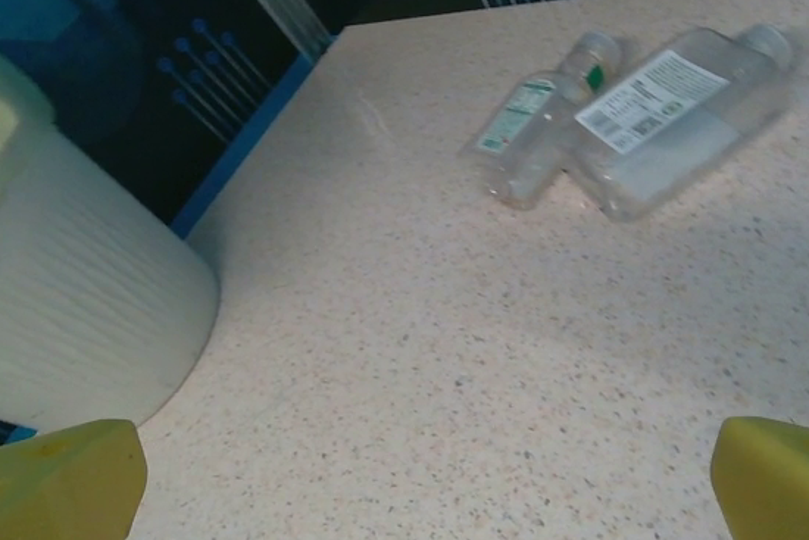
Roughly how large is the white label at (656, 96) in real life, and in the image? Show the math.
Actual size ≈ 8.2 cm
Endpoints: (600, 137), (698, 66)
Size in the image = √((698 − 600)² + (137 − 66)²) = 121 px
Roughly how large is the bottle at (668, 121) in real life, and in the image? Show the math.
Actual size ≈ 16.7 cm
Endpoints: (583, 187), (783, 34)
Size in the image = √((783 − 583)² + (187 − 34)²) = 252 px
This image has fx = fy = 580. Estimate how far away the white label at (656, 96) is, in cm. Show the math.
Distance from the camera = focal length × actual size / size in the image = 580 × 8.2 / 121 = 39.3 cm
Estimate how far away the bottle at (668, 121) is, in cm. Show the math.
Distance from the camera = focal length × actual size / size in the image = 580 × 16.7 / 252 = 38.4 cm
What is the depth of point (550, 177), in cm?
45.5
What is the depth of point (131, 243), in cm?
50.8
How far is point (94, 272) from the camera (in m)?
0.468
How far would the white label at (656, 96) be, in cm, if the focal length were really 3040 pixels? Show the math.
Distance from the camera = focal length × actual size / size in the image = 3040 × 8.2 / 121 = 206.0 cm
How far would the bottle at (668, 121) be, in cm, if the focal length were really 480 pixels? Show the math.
Distance from the camera = focal length × actual size / size in the image = 480 × 16.7 / 252 = 31.8 cm
